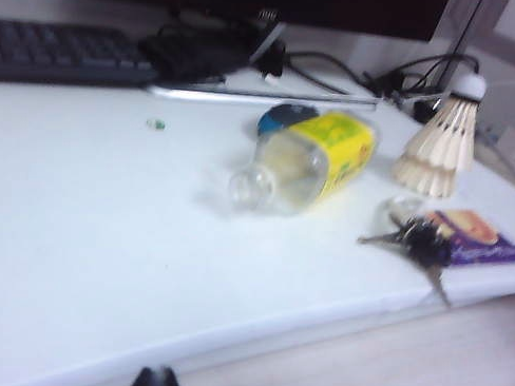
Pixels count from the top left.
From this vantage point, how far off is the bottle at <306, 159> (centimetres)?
35.3

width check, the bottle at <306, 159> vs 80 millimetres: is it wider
No

